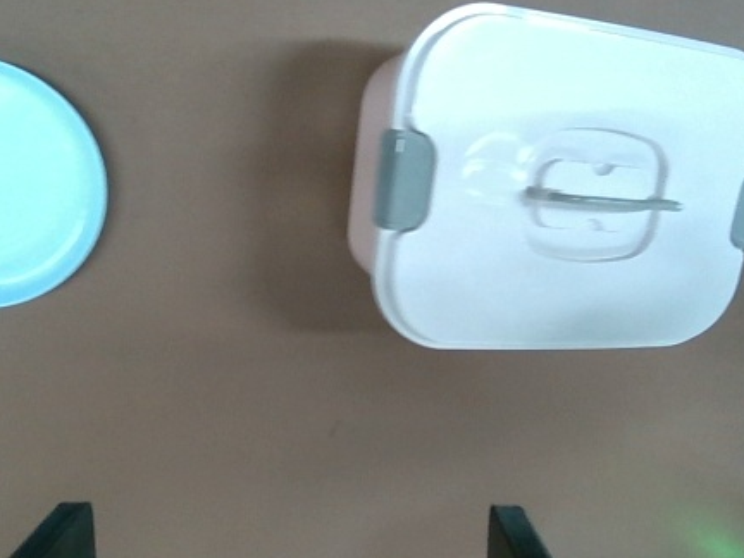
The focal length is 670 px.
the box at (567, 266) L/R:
right
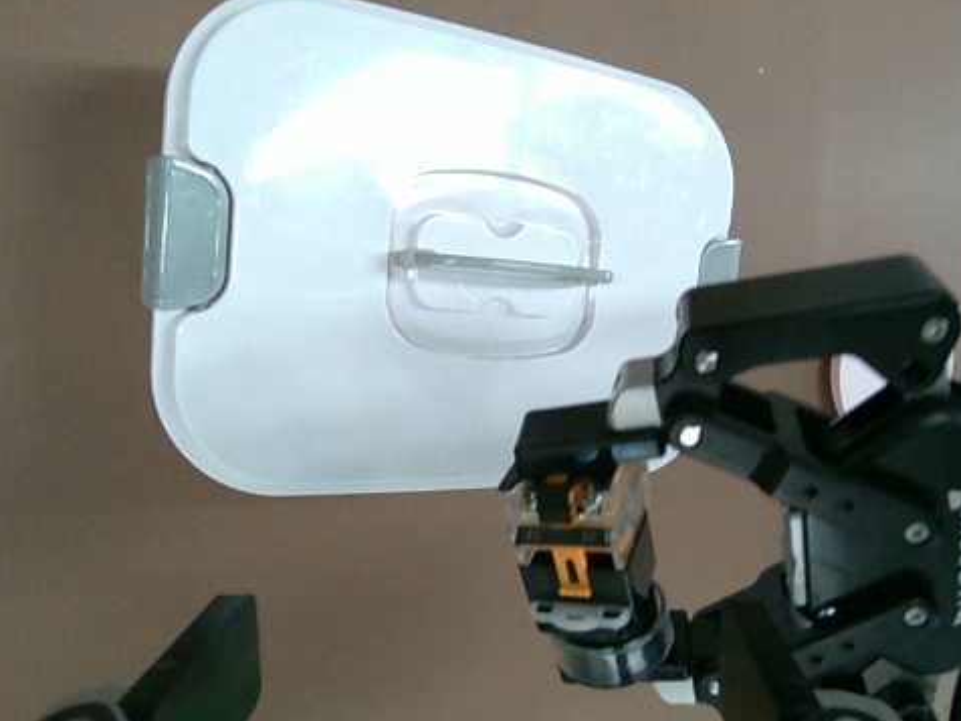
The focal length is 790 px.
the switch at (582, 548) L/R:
right
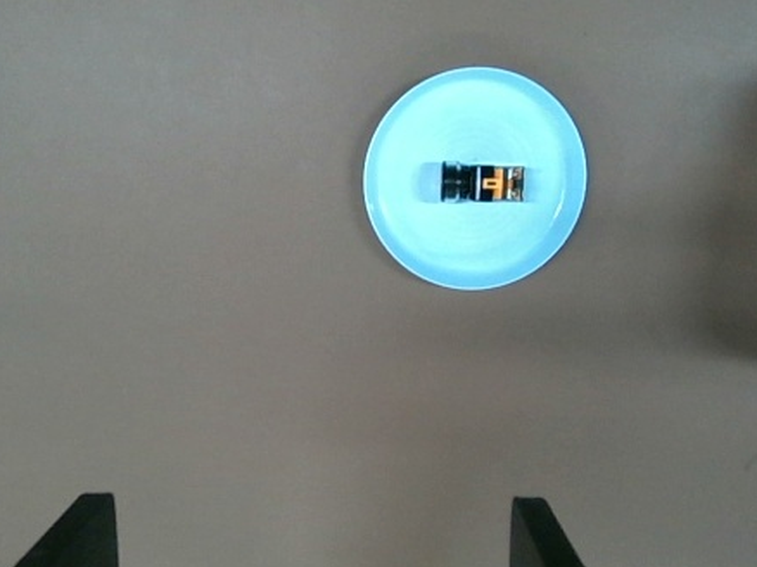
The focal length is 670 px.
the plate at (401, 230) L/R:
right
